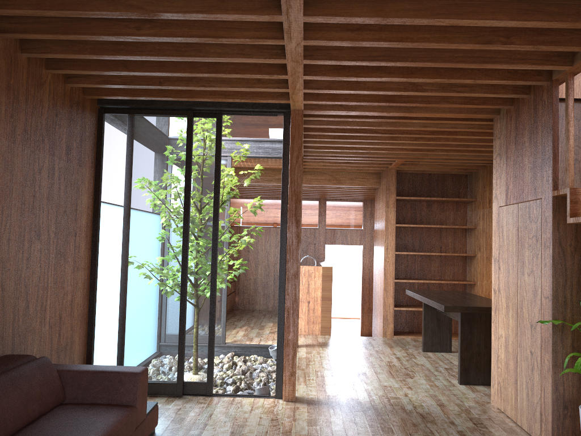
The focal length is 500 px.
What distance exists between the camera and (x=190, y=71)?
10.6 ft

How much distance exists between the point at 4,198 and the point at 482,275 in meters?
5.62

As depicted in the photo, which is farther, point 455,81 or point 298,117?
point 298,117

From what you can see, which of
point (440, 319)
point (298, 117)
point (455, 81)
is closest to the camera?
point (455, 81)

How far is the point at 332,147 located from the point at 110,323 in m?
2.98

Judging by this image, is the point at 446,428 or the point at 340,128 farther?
the point at 340,128

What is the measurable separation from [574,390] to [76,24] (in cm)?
355

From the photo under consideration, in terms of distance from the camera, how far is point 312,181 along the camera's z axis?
737cm

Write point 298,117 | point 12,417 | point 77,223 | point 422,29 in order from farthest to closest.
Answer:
point 298,117 > point 77,223 > point 422,29 > point 12,417

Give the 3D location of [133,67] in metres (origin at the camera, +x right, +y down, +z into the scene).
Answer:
(-1.06, -0.98, 3.23)

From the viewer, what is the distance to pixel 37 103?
10.3ft

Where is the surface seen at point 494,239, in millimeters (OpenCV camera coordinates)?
(1573, 148, 4042)

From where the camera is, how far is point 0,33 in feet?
8.78

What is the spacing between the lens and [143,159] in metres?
4.05

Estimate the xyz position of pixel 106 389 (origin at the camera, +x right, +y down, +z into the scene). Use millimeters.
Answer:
(-1076, 944, 2824)

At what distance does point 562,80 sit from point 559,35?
605 millimetres

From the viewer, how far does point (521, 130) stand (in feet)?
11.8

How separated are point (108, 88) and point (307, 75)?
1601 mm

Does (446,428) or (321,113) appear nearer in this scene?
(446,428)

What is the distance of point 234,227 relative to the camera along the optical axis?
942 cm

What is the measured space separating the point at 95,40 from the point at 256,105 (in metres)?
1.51

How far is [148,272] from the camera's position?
4.01 meters

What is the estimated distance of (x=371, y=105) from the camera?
402 centimetres
